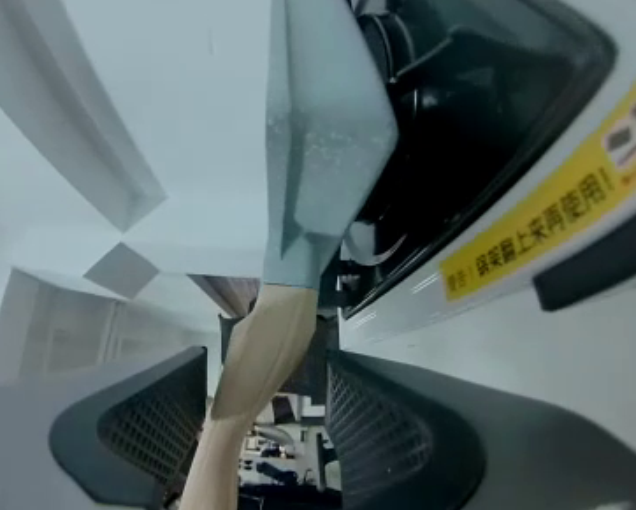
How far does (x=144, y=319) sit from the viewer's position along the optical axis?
3.108m

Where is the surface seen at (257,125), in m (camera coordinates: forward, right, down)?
(0.621, -0.149, -0.333)

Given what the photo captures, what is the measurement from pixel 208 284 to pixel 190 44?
178.2cm

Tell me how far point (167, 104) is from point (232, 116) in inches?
6.67

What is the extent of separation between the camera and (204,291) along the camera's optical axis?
187.0cm

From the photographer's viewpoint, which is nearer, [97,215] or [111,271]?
[97,215]

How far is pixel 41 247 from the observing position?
71.8 cm

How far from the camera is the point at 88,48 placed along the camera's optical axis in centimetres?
33.1

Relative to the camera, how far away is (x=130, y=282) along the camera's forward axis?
1.018 m

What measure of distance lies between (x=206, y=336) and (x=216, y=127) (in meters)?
4.115

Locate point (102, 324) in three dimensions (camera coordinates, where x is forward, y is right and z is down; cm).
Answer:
(239.9, -240.4, 87.2)

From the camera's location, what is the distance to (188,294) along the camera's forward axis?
2003mm

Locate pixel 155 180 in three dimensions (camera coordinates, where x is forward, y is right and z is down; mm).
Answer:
(790, -563, -257)

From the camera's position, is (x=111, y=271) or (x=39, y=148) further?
(x=111, y=271)

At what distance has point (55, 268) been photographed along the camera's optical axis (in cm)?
71.5

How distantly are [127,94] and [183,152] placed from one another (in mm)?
238

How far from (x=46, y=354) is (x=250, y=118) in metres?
2.700

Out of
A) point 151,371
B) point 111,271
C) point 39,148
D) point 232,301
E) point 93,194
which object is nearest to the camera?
point 151,371

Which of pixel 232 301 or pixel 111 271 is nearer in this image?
pixel 111 271

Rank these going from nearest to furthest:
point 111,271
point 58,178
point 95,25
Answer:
point 95,25
point 58,178
point 111,271

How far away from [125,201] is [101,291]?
1.530 feet

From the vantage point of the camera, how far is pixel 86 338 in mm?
2125

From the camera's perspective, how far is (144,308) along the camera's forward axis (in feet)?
8.979
